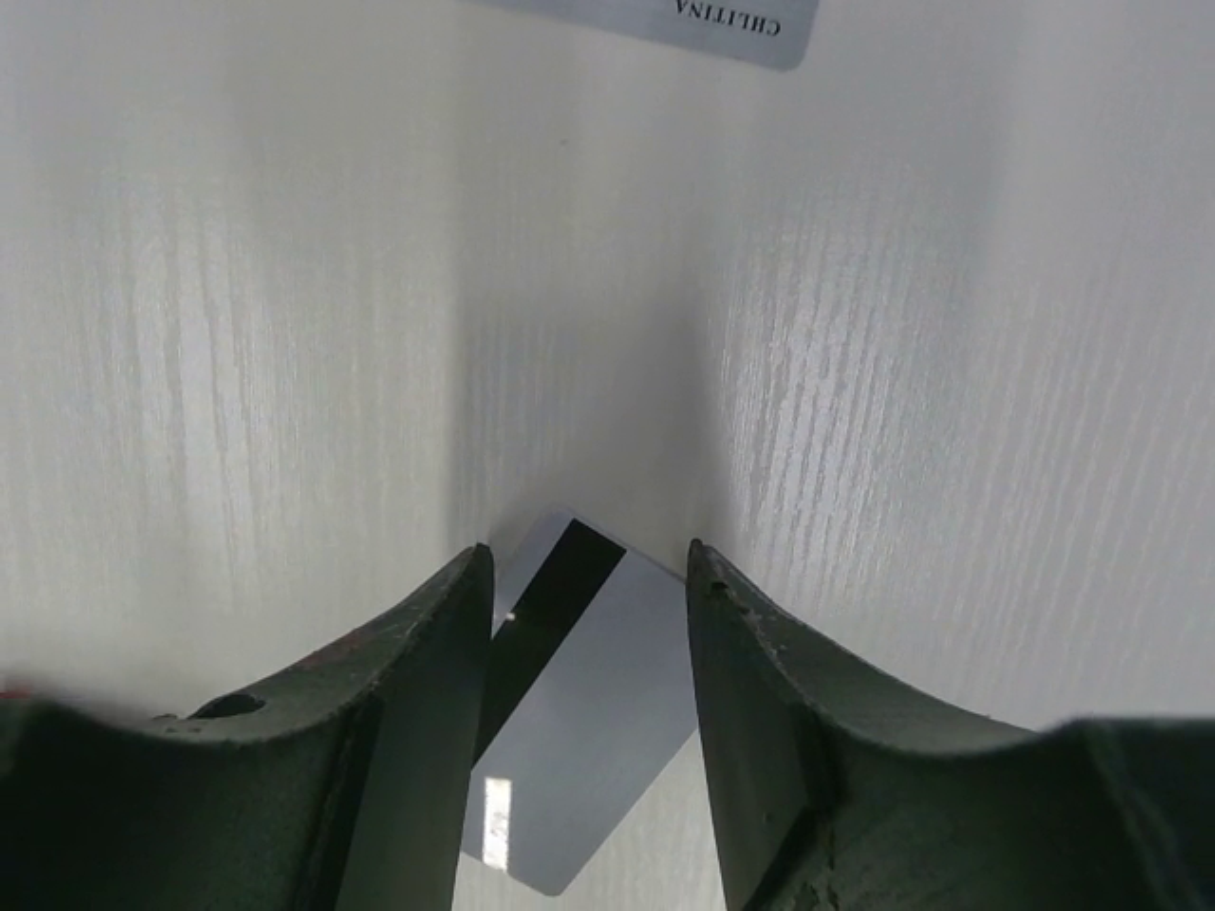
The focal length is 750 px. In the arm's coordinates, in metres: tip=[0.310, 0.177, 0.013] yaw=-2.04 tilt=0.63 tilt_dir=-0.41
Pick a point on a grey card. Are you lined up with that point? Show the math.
Grey card: at (589, 710)
Going straight down, the gripper lands at: (589, 558)
Error right in the image ≈ 0.000 m
Error up in the image ≈ -0.036 m
Image right, in the arm's axes = (cos(yaw), sin(yaw)) = (cos(-2.04), sin(-2.04)) = (-0.452, -0.892)
Image up, in the arm's axes = (-sin(yaw), cos(yaw)) = (0.892, -0.452)
Move = error right * image right + error up * image up = 0.000 * (-0.452, -0.892) + (-0.036) * (0.892, -0.452) = (-0.032, 0.016) m
Target = tip + move = (0.310, 0.177) + (-0.032, 0.016) = (0.278, 0.193) m
Length of the move = sqrt((-0.032)^2 + 0.016^2) = 0.036 m
Lined up (within 0.02 m)? 0.036 >= 0.02, so no
